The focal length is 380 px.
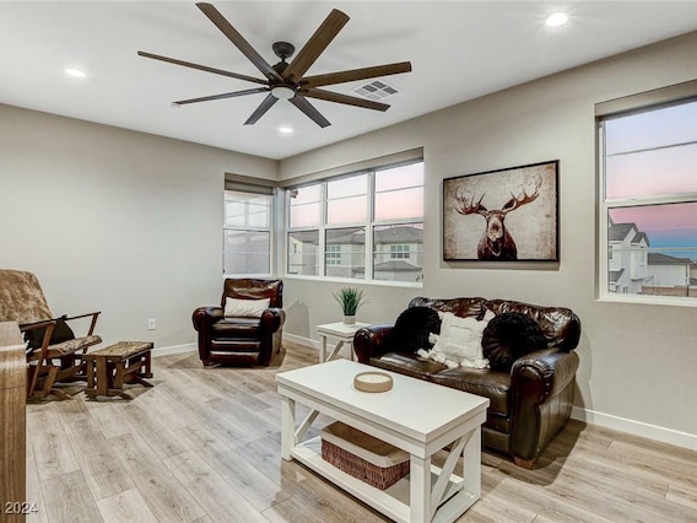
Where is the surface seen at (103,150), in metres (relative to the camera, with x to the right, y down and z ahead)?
(-2.80, -1.27, 4.49)

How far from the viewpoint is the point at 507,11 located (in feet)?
7.66

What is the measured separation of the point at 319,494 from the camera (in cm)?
205

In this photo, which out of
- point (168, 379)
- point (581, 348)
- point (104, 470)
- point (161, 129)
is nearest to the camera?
point (104, 470)

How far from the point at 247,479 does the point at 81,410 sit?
1.85 m

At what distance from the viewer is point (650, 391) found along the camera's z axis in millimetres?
2634

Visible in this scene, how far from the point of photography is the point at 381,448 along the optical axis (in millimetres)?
2029

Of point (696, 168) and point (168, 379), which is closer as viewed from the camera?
point (696, 168)

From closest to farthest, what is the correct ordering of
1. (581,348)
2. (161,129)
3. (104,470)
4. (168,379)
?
(104,470) → (581,348) → (168,379) → (161,129)

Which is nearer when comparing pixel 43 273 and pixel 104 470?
pixel 104 470

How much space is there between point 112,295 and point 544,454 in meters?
4.60

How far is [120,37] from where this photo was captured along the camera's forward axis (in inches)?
108

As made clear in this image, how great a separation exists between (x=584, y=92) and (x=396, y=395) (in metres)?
2.72

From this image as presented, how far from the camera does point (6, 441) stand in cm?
79

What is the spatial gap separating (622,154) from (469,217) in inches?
50.0

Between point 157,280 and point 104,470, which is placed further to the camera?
point 157,280

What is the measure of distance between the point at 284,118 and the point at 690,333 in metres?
3.97

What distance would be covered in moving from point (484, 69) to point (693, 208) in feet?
5.92

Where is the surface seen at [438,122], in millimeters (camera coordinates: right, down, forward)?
(927, -1426, 3899)

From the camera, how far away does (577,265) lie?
9.73ft

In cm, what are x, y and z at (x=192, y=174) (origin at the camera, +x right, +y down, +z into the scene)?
(-207, -115, 516)

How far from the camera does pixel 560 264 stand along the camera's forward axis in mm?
3058

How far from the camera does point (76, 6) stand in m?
2.42
